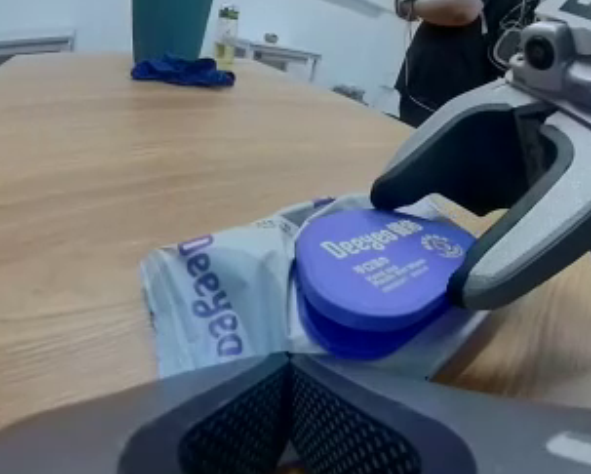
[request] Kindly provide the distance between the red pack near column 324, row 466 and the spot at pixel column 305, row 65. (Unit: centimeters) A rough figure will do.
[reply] Red pack not found.
